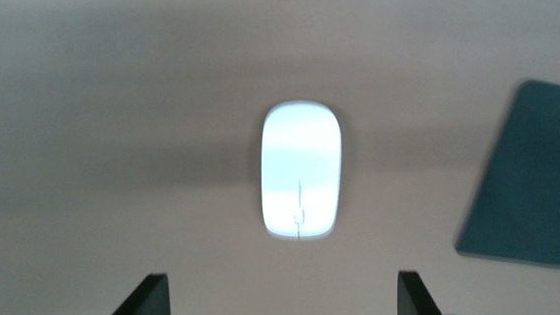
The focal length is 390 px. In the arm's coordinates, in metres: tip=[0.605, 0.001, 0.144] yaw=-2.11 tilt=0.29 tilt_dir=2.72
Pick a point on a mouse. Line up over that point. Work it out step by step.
Mouse: pixel (300, 171)
Where the gripper would land: (288, 151)
Error right in the image: about 0.009 m
Error up in the image: about -0.017 m
Image right, in the arm's axes = (cos(yaw), sin(yaw)) = (cos(-2.11), sin(-2.11)) = (-0.513, -0.858)
Image up, in the arm's axes = (-sin(yaw), cos(yaw)) = (0.858, -0.513)
Move = error right * image right + error up * image up = 0.009 * (-0.513, -0.858) + (-0.017) * (0.858, -0.513) = (-0.019, 0.001) m
Goal = tip + move = (0.605, 0.001) + (-0.019, 0.001) = (0.586, 0.002) m
Length of the move = sqrt((-0.019)^2 + 0.001^2) = 0.019 m
Lined up already (within 0.02 m)? 0.019 < 0.02, so yes
